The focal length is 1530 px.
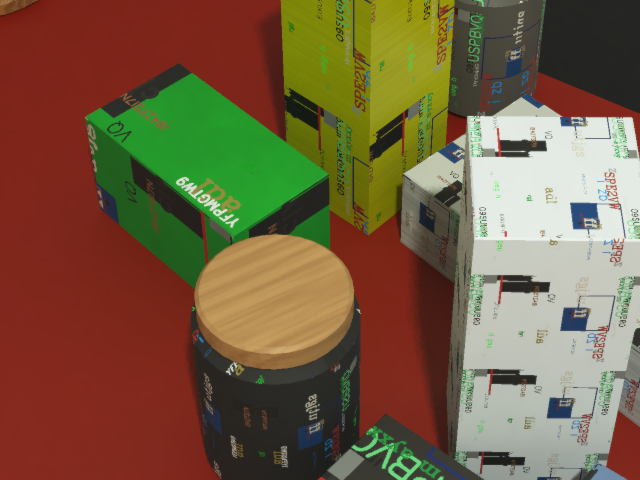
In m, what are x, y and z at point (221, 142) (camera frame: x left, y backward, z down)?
(0.054, -0.841, -0.054)

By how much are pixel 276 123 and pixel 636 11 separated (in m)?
0.524

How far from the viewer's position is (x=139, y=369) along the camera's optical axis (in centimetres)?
82.8

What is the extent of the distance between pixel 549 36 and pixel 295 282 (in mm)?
799

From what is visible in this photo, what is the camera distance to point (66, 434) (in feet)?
2.620

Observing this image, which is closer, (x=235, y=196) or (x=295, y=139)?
(x=235, y=196)

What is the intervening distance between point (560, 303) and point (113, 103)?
0.326 metres

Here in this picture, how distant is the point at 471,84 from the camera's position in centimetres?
93.6

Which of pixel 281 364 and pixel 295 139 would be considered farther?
pixel 295 139

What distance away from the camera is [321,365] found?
2.290ft

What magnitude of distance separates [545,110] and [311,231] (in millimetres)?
157

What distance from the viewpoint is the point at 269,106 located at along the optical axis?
97.4 cm

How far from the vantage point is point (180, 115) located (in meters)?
0.857

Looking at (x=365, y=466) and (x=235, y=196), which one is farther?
(x=235, y=196)

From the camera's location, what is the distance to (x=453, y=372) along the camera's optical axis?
752 millimetres

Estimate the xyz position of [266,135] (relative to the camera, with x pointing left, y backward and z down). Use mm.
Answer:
(30, -845, -58)

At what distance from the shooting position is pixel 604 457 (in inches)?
28.55
